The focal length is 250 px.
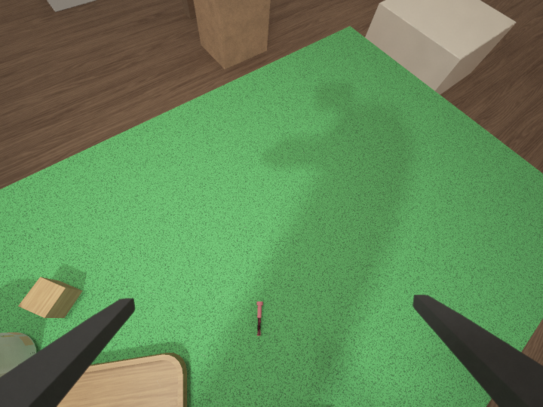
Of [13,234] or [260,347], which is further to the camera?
[13,234]

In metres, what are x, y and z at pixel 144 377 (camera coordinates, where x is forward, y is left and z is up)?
(0.324, 0.162, -0.222)

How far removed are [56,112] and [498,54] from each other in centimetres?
289.0

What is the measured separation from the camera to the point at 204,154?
47.3 cm

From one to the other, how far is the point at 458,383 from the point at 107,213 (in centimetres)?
57.6

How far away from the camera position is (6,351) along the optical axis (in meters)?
0.286

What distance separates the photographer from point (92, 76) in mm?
1441

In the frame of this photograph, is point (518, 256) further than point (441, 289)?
Yes

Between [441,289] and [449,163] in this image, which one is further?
[449,163]

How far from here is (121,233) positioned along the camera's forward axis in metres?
0.400

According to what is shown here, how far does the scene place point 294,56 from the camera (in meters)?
0.608

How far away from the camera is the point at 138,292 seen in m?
0.367

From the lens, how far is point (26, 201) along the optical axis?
0.408 meters

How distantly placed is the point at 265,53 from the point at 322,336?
172.9 centimetres

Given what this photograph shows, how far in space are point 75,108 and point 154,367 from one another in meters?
1.513

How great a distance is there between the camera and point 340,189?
1.532ft

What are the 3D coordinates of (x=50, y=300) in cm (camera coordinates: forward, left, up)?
(32.0, 27.8, -12.2)
